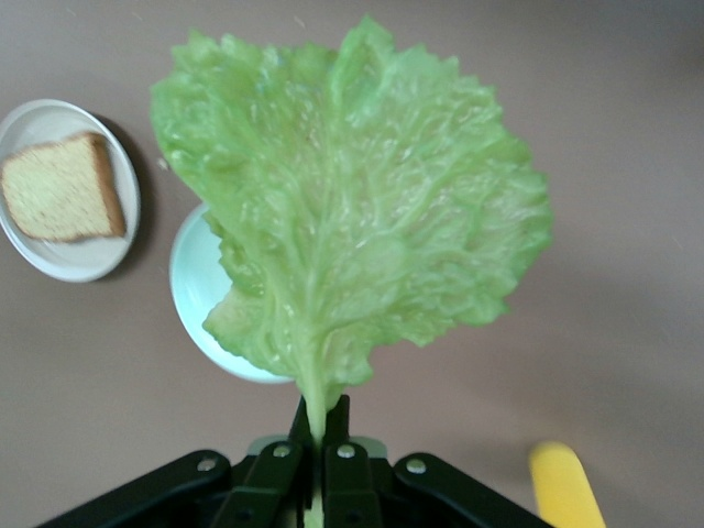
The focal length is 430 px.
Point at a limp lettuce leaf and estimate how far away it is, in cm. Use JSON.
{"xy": [380, 215], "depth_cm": 13.3}
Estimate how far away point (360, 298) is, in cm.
13.7
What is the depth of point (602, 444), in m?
0.402
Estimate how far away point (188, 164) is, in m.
0.127
